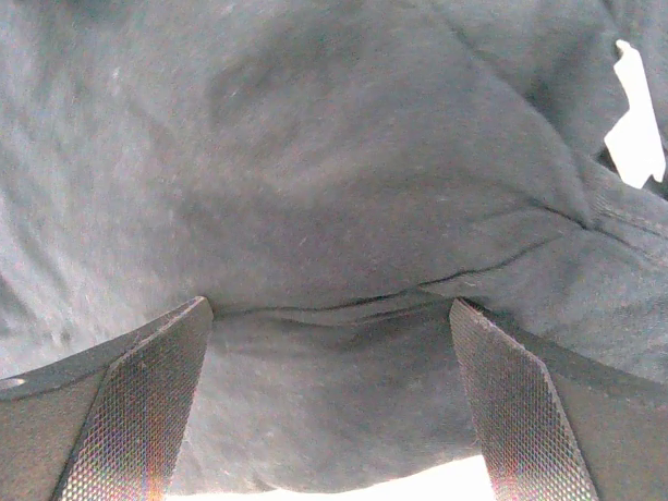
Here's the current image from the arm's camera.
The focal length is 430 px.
Which is farther away in this picture, the point at <194, 435> or the point at <515, 240>? Return JSON.
Answer:
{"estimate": "point at <194, 435>"}
Length of the straight line joining the point at <147, 4> and the point at <638, 231>? Answer in mm. No need to be exact. Return JSON.
Answer:
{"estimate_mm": 165}
Along the viewing direction, how far away is the point at <93, 244>? Answer in mm. No need to be exact. Return JSON.
Answer:
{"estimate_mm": 159}
So how far away from us is the point at <165, 227> in this picture? Answer in mm. No need to be exact. Return JSON.
Answer:
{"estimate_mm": 151}
What's the depth of the point at <207, 179> in this frame? Answer in mm. No need to be exact. Return JSON.
Answer:
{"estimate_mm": 144}
What's the range from the camera to the point at <147, 4>? Answer in mm. No need to be exact. Return JSON.
Answer:
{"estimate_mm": 136}
Give me the direct distance from the point at <207, 179> to the point at <165, 227>. Answer in mm. No need to be exact. Return JSON.
Answer:
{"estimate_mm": 24}
